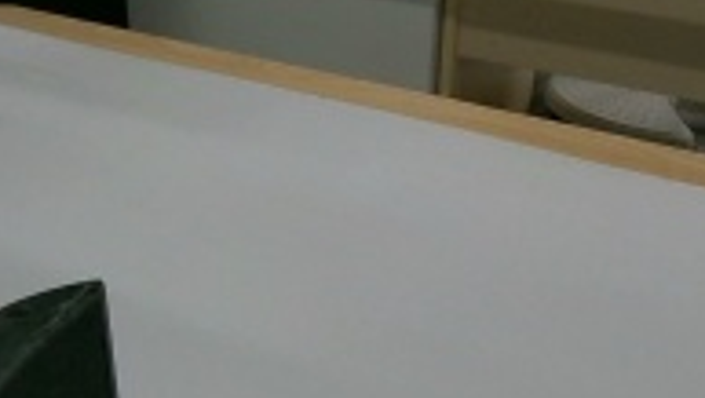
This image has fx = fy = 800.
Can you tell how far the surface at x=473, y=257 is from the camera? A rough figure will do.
Roughly 13 inches.
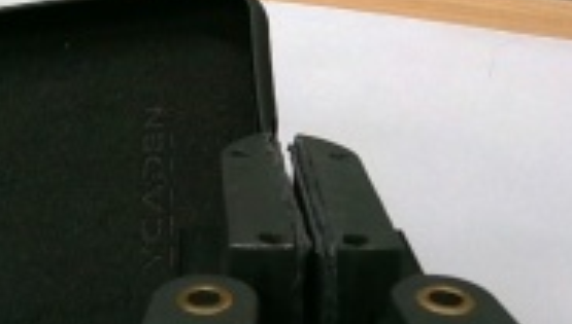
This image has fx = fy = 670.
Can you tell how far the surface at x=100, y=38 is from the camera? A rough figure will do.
Roughly 5 inches.
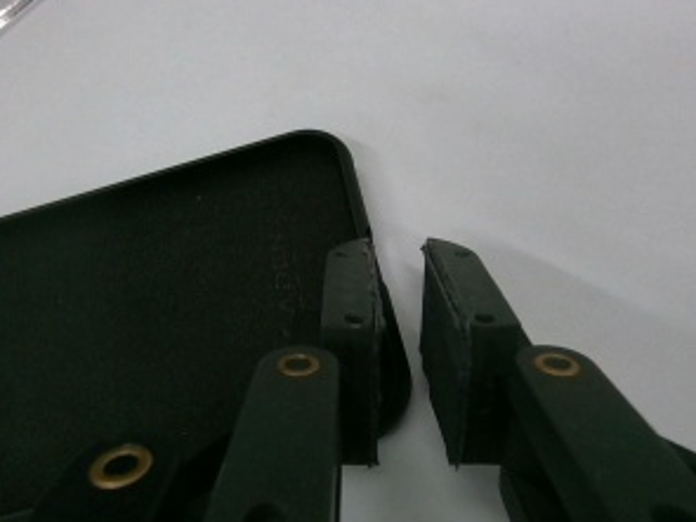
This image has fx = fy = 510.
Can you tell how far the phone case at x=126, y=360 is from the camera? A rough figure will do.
Roughly 4 inches.
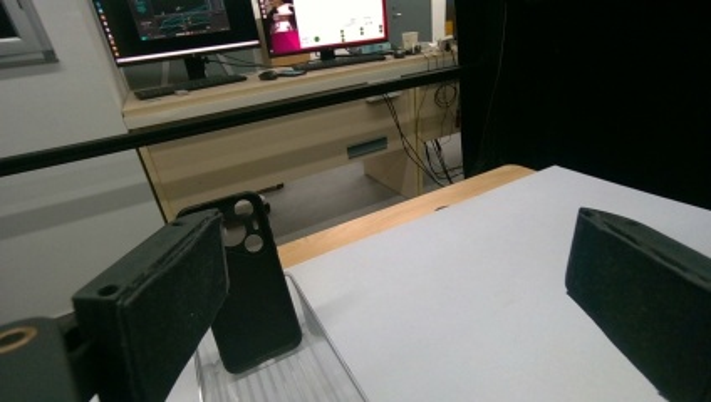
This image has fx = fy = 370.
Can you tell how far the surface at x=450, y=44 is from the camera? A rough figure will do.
Roughly 68 inches.
